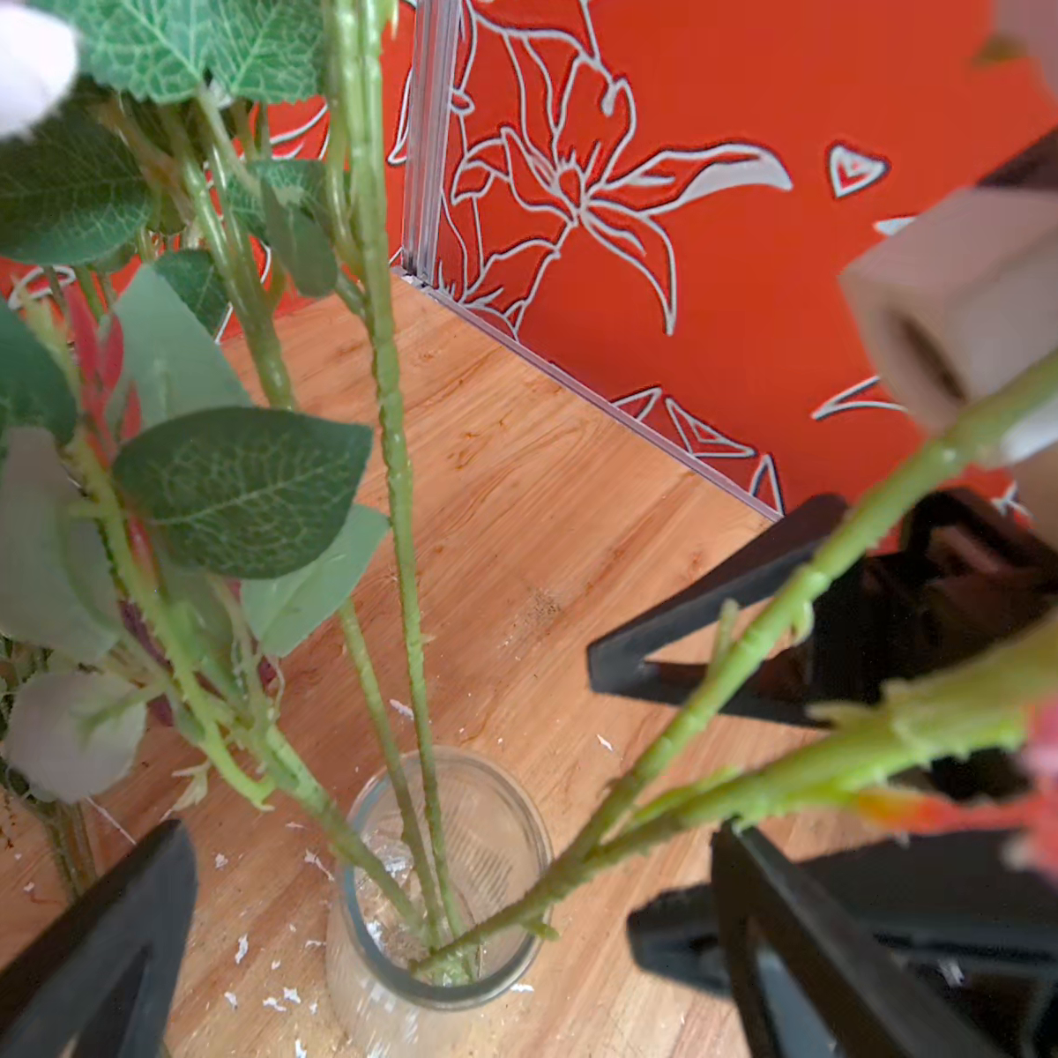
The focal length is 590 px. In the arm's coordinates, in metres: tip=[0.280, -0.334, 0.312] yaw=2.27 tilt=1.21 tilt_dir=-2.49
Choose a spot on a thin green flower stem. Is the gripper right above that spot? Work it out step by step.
Thin green flower stem: pixel (1026, 394)
Where the gripper would land: (404, 957)
Offset right in the image ≈ 0.071 m
Offset up in the image ≈ 0.036 m
Image right, in the arm's axes = (cos(yaw), sin(yaw)) = (cos(2.27), sin(2.27)) = (-0.644, 0.765)
Image up, in the arm's axes = (-sin(yaw), cos(yaw)) = (-0.765, -0.644)
Move = offset right · image right + offset up · image up = 0.071 · (-0.644, 0.765) + 0.036 · (-0.765, -0.644) = (-0.073, 0.031) m
Goal = tip + move = (0.280, -0.334) + (-0.073, 0.031) = (0.207, -0.303) m
Distance to move = √((-0.073)² + 0.031²) = 0.079 m
Lined up (within 0.02 m)? 0.079 ≥ 0.02, so no
